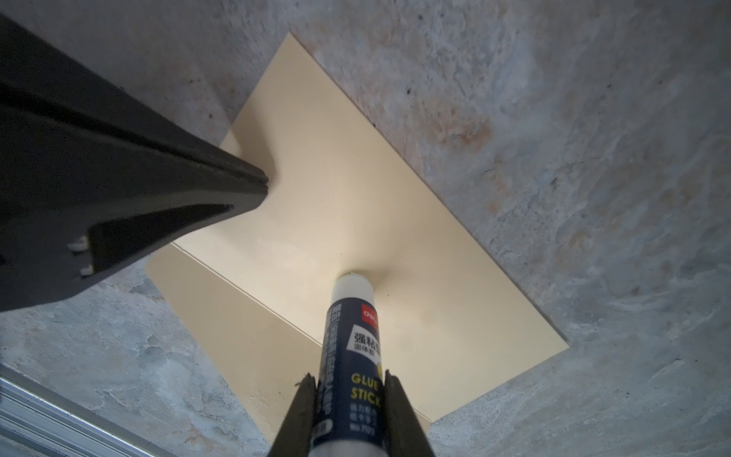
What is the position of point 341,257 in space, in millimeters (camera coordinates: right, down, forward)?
(-6, 6, 139)

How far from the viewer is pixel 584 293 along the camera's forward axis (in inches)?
5.83

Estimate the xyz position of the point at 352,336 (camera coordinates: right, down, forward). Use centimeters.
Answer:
(0.0, 3.3, 10.1)

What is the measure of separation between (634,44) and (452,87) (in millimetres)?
68

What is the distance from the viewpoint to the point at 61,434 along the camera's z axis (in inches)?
8.27

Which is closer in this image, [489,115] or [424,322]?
[489,115]

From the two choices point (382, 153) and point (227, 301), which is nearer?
point (382, 153)

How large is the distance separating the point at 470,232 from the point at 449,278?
0.028m

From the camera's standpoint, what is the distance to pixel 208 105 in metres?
0.108

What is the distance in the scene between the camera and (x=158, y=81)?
0.104 m

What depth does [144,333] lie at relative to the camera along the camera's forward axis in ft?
0.539

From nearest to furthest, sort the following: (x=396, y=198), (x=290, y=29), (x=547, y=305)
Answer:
(x=290, y=29), (x=396, y=198), (x=547, y=305)

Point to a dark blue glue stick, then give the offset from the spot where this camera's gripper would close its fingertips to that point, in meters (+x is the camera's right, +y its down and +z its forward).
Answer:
[352, 320], offset (0.001, -0.021, 0.013)

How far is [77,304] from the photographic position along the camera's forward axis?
155mm

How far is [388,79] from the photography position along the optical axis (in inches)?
4.07

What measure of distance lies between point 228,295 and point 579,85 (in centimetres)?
19.3

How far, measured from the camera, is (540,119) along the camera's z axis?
0.109m

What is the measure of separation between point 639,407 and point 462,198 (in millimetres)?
222
